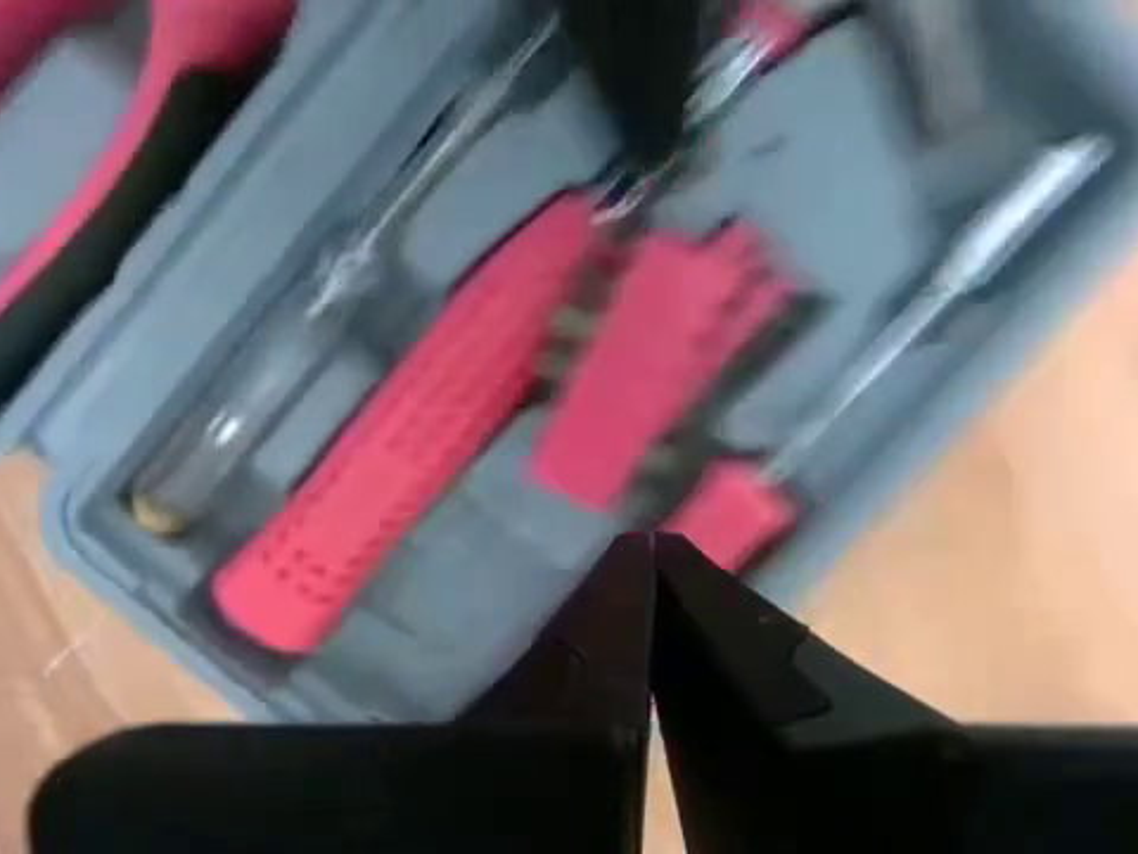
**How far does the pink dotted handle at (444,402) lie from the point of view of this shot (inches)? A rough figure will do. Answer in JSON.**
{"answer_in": 6}

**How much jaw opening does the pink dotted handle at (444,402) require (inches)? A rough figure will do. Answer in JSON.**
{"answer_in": 1}

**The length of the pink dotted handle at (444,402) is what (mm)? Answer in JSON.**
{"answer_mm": 104}

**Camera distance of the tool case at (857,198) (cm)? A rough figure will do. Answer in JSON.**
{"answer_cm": 14}

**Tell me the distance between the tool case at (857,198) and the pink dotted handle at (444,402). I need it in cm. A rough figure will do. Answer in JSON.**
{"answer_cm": 9}

